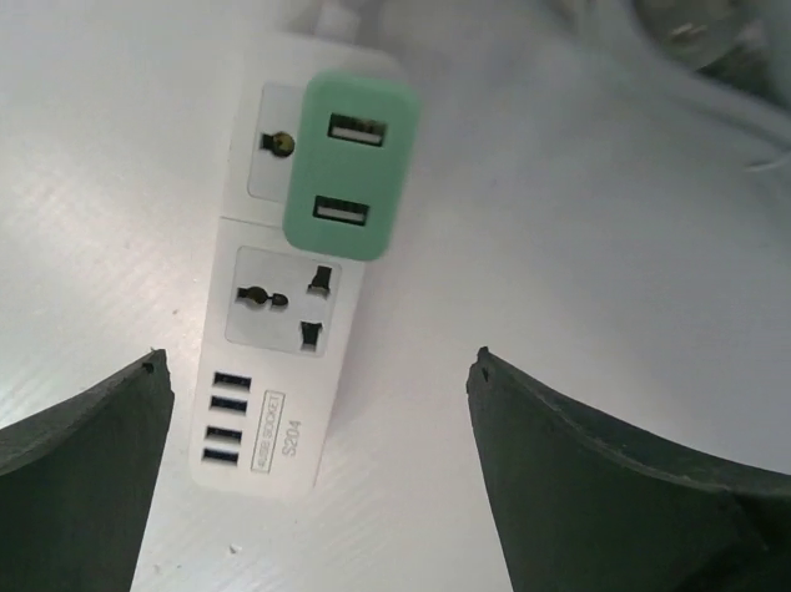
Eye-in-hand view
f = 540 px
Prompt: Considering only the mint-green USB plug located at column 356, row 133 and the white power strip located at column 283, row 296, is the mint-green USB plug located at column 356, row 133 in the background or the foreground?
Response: the foreground

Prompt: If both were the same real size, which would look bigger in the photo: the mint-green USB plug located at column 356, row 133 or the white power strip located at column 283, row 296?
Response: the mint-green USB plug

